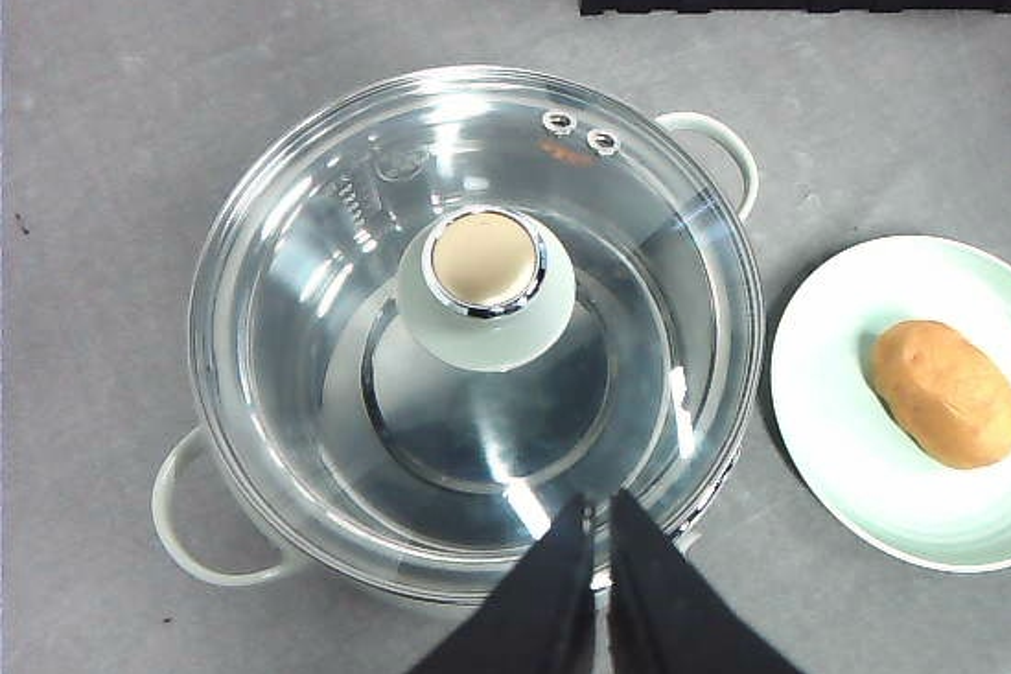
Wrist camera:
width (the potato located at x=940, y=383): 6cm
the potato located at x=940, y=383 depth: 47cm
